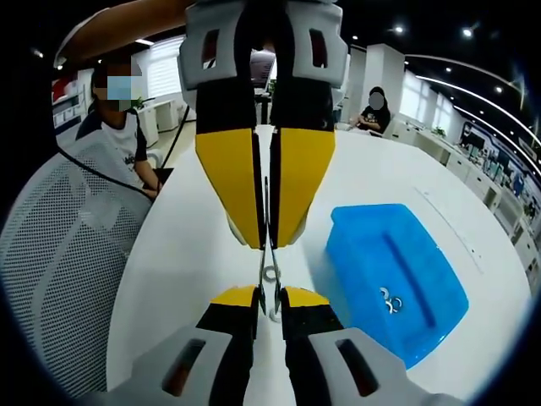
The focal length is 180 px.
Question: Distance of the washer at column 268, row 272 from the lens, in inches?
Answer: about 6.9 inches

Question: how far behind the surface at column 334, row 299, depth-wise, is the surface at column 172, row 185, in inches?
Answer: about 5.5 inches

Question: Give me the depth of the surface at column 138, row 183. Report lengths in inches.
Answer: about 9.0 inches

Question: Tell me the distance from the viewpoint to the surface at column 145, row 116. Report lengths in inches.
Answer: about 89.6 inches

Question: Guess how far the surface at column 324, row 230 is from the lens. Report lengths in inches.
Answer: about 8.9 inches

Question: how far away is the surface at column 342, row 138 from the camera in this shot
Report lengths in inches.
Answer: about 23.6 inches

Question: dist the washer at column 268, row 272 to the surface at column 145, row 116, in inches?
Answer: about 137.7 inches

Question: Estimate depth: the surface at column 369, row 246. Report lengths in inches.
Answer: about 8.0 inches

